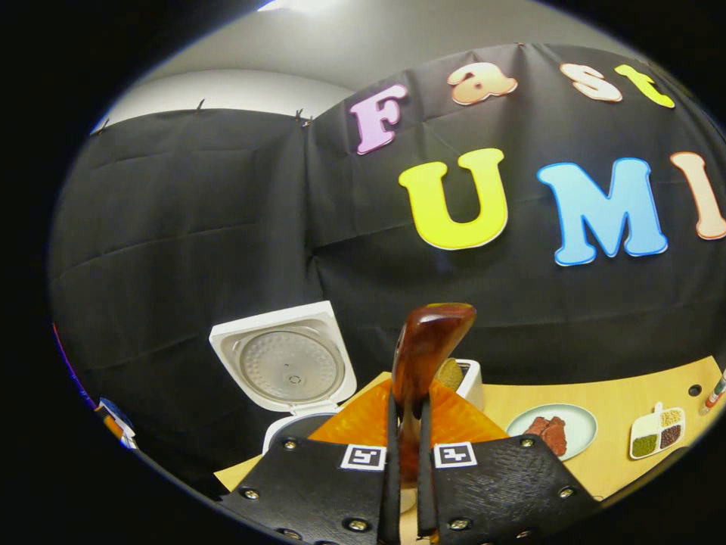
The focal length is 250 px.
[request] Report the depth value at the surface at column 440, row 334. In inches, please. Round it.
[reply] 3 in
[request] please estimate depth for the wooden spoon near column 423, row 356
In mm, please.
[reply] 86 mm
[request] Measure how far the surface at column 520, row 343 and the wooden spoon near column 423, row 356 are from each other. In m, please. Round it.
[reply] 0.66 m
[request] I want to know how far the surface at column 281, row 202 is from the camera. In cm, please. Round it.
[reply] 110 cm
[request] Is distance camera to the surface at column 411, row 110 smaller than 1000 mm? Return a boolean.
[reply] true
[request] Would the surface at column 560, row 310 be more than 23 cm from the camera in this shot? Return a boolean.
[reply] true
